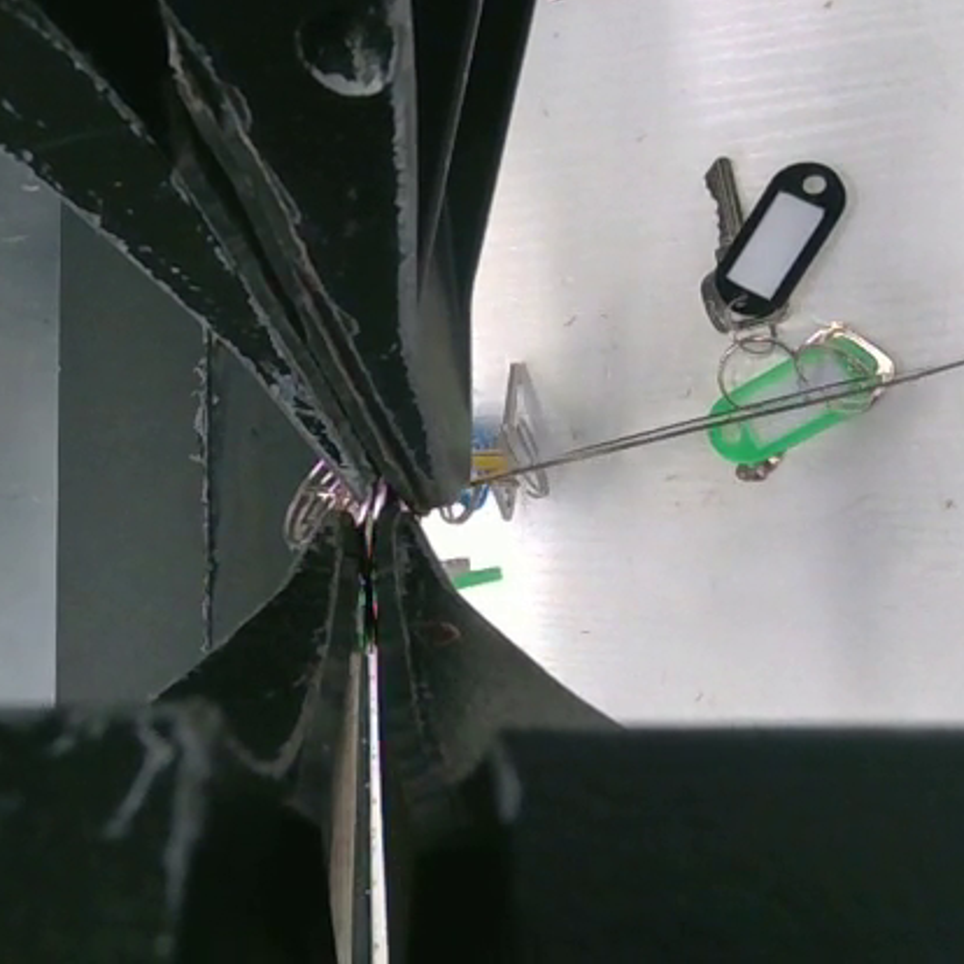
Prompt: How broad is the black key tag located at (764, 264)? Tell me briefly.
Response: Around 0.022 meters across.

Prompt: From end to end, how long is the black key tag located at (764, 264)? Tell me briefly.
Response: Estimated 0.050 meters.

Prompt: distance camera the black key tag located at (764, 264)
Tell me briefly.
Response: Somewhere near 0.292 meters.

